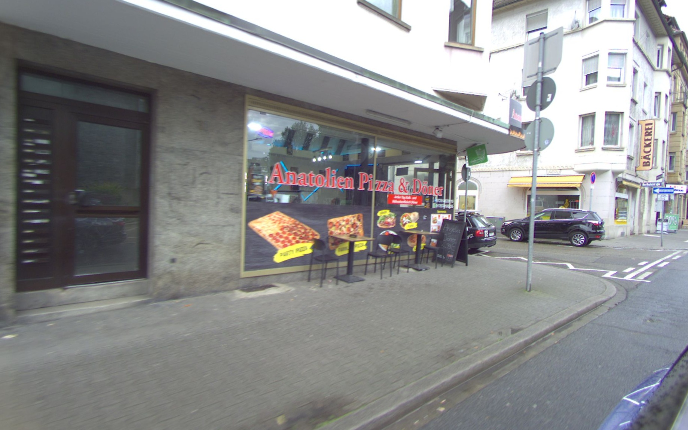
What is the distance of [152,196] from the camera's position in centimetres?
498

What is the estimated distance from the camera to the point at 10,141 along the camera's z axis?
3.78m

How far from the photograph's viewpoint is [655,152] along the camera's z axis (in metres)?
22.9

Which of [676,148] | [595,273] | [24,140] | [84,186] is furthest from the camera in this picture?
[676,148]

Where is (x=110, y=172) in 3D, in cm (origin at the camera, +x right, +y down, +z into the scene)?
(-300, -52, 471)

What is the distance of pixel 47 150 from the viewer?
13.9 ft

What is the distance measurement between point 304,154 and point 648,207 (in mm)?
26709

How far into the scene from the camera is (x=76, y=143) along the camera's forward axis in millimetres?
4416

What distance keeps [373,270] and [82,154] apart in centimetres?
510

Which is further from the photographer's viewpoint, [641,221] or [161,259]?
[641,221]

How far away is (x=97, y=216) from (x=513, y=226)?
18556mm

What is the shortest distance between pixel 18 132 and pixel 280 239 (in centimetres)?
349

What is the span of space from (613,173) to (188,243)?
72.7 feet

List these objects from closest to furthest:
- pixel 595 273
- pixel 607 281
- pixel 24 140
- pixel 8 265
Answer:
pixel 8 265
pixel 24 140
pixel 607 281
pixel 595 273

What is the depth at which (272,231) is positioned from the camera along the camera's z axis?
5.95m

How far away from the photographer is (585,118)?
20.9 meters

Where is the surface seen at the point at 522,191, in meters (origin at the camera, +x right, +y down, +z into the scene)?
(10.83, -1.38, 22.83)

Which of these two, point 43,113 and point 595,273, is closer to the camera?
point 43,113

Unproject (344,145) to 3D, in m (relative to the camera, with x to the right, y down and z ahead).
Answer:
(0.01, -2.19, 12.19)

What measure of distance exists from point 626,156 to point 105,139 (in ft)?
77.1

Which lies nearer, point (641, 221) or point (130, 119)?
point (130, 119)

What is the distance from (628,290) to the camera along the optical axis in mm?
7727

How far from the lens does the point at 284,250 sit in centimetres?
612
